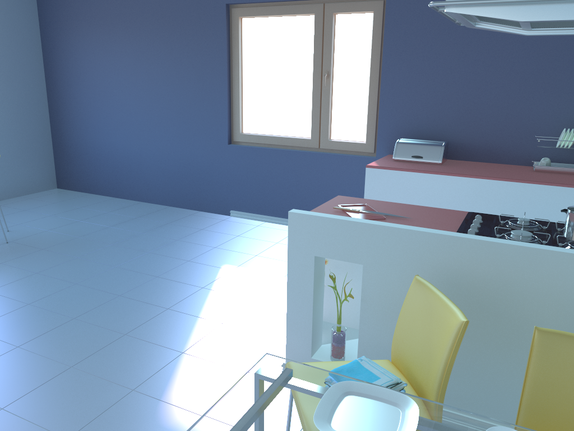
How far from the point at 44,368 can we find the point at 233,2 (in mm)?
3400

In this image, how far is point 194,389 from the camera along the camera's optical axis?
2227mm

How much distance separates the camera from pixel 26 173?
5.66 metres

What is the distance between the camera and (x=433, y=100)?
3.86 metres

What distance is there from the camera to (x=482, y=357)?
190 cm

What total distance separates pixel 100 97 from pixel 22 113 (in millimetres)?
925

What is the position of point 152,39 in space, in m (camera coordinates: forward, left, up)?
(4.91, 1.33, 1.74)

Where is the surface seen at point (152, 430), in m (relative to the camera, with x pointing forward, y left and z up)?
(1.97, 0.53, -0.85)

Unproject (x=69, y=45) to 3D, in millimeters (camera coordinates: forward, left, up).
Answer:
(5423, 2376, 1850)

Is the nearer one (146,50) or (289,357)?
(289,357)

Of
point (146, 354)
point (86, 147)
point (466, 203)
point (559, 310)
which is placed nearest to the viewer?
point (559, 310)

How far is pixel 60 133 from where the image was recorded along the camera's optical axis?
5806 millimetres

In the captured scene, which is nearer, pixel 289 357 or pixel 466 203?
pixel 289 357

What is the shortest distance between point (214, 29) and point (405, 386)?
385cm

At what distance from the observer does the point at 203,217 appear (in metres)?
4.93

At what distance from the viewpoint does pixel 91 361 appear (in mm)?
2434

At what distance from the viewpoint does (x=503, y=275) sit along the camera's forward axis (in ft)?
5.88

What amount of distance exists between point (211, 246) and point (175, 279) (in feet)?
2.38

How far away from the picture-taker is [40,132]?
5.74 m

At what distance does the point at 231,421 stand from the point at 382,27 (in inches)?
139

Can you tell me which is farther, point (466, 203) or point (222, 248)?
point (222, 248)

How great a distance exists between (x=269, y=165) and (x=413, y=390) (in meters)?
3.24

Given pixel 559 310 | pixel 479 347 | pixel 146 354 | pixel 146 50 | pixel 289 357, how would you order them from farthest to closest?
1. pixel 146 50
2. pixel 146 354
3. pixel 289 357
4. pixel 479 347
5. pixel 559 310
